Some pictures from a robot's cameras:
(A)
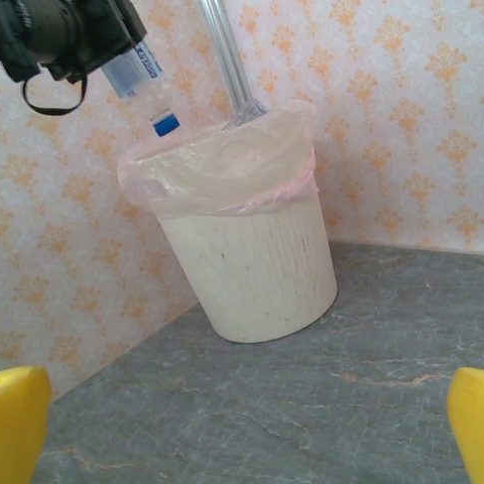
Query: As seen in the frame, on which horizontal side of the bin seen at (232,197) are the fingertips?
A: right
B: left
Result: A
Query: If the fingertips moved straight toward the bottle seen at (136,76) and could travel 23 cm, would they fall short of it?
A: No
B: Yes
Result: B
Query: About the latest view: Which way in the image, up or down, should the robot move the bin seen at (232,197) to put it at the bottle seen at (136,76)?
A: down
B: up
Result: B
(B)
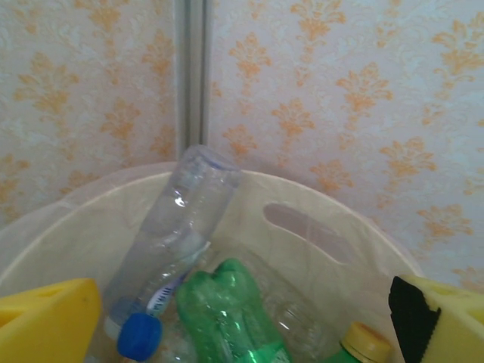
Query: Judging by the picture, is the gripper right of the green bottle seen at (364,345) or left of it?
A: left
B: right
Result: A
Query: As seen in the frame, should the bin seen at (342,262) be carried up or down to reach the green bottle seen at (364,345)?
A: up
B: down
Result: B
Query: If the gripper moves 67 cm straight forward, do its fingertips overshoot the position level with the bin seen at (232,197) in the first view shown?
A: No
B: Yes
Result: B
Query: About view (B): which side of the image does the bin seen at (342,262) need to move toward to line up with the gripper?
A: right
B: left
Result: B
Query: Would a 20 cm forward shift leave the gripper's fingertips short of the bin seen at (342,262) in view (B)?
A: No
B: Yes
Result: A
